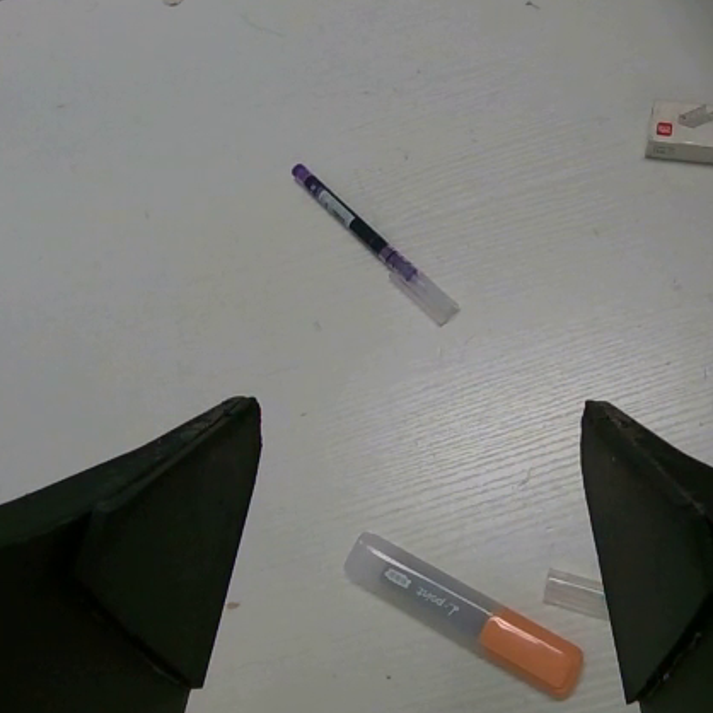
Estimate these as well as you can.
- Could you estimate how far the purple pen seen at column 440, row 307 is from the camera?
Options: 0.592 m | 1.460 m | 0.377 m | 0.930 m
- 0.377 m
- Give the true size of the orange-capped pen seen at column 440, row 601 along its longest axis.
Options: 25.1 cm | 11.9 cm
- 11.9 cm
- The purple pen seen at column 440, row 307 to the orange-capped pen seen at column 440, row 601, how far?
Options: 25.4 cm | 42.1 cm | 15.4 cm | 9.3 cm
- 15.4 cm
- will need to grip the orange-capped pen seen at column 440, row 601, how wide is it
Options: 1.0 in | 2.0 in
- 1.0 in
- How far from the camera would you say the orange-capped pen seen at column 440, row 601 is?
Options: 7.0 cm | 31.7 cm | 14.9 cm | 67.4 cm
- 31.7 cm
